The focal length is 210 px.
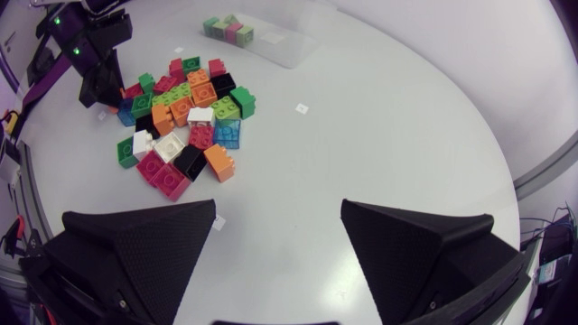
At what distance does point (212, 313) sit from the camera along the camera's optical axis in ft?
0.529

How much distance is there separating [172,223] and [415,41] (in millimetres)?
709

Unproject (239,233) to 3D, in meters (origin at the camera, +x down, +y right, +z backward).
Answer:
(0.089, -0.045, -0.210)

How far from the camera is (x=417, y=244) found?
0.046m

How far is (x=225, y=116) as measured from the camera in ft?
0.835

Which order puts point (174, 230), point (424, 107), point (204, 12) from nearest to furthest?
point (174, 230) < point (204, 12) < point (424, 107)

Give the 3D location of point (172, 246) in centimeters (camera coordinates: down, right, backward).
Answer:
(3.5, -3.9, -6.2)

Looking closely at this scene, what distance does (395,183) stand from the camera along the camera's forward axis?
10.23 inches

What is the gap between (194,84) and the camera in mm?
277

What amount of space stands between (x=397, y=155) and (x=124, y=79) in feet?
1.668

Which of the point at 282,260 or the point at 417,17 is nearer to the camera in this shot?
the point at 282,260

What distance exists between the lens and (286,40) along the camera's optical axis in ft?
0.934

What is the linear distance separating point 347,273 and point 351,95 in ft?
0.900

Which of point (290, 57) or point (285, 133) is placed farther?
point (290, 57)

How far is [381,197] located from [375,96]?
0.190 m

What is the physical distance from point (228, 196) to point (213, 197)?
0.060 ft

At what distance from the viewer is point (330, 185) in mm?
248

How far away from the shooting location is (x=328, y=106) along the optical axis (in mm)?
309

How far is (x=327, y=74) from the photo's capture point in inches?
13.66

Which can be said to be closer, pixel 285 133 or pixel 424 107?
pixel 285 133

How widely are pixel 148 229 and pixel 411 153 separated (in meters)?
0.349

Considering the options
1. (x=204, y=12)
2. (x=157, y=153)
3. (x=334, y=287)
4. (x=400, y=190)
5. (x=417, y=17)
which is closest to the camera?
(x=334, y=287)

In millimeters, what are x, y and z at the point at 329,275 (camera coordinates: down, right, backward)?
(139, 54, -196)
